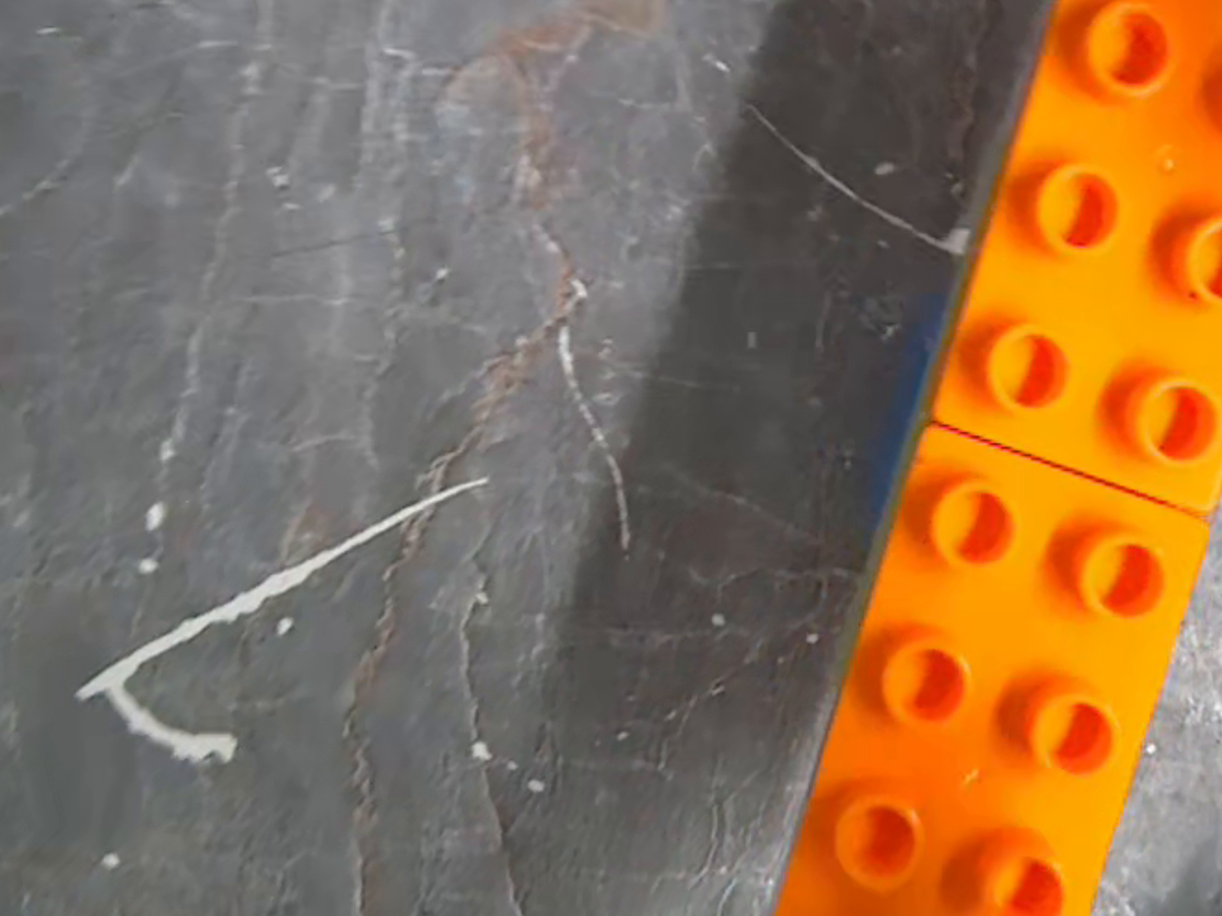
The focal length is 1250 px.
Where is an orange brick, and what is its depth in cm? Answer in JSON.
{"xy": [1035, 568], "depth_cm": 12.8}
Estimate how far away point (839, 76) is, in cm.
18.6
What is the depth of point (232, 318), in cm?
18.8
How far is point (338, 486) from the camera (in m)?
0.19
